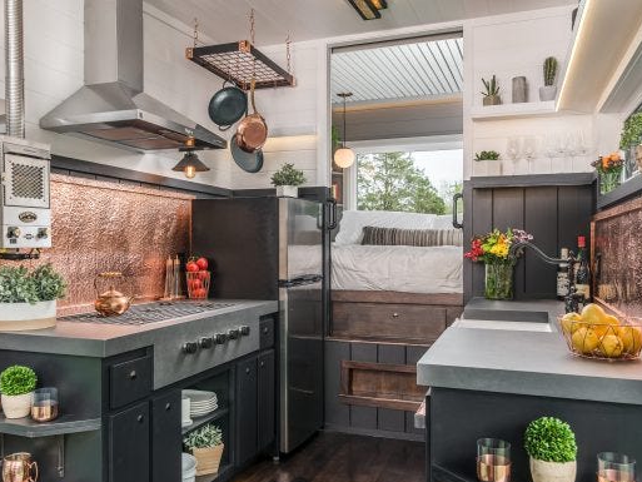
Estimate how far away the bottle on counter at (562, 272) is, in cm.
369.1
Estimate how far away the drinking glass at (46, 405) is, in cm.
223.4
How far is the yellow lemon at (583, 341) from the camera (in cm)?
173.0
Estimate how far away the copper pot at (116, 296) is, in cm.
296.1
